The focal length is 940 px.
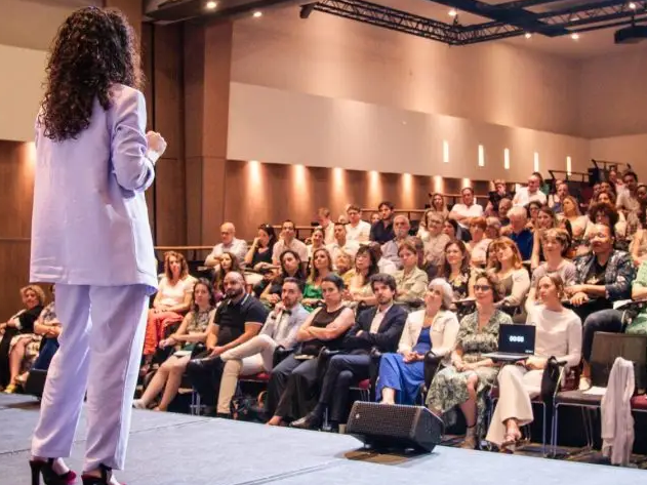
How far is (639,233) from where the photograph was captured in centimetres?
725

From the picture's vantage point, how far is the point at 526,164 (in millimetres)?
17133

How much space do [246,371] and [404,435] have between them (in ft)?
12.7

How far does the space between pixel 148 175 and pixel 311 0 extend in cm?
814

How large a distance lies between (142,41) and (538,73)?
353 inches

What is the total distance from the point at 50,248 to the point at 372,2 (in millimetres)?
12117

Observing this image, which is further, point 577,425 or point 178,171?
point 178,171

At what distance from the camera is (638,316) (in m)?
5.67

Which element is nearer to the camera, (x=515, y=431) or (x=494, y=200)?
(x=515, y=431)

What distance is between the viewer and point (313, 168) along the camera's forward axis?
1390cm

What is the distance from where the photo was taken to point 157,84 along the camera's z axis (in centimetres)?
1207

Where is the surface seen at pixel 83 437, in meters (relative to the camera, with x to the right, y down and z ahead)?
(-0.91, 0.74, 3.67)

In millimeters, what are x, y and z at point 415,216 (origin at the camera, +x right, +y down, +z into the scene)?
(1484, -412, 15103)

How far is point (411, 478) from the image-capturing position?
2.84m

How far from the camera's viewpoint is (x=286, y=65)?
1372 cm

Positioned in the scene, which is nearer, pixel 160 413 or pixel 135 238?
pixel 135 238

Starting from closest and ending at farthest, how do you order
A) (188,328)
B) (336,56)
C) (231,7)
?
(188,328), (231,7), (336,56)

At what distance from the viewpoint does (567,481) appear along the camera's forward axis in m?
2.76

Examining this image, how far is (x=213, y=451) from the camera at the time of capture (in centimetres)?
331

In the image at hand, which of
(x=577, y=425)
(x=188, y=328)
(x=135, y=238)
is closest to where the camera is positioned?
(x=135, y=238)

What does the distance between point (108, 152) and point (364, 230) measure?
8.19 meters

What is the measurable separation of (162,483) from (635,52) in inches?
666

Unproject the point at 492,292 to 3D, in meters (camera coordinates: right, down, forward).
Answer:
(1.05, 0.31, 5.80)
